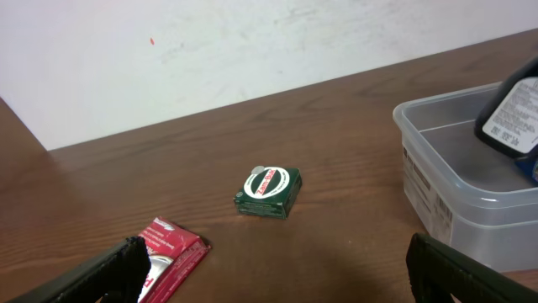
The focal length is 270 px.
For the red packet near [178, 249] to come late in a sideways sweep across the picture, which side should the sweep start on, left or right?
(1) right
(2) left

1

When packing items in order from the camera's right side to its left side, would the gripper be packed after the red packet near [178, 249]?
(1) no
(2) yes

1

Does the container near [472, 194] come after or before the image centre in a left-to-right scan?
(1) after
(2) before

1

